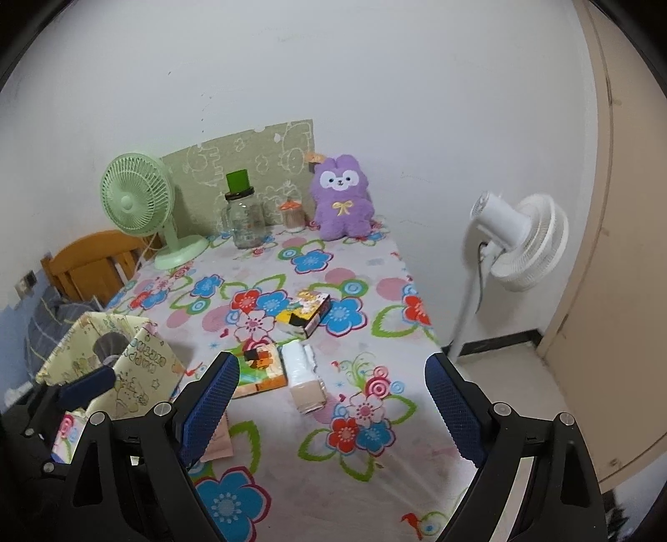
Query: If the purple plush is struck on the side facing toward the green fan at (135,187), which way does it get knocked from the camera's view, left or right?
Result: Right.
Query: Going left to right through the image, is the purple plush the first of the purple plush and the white fan at (529,236) you would count?
Result: Yes.
Query: Suppose a pointer is wrongly resting on the white fan at (529,236) instead of the green fan at (135,187). To fix it, should it slide left or right in the picture?
Result: Left.
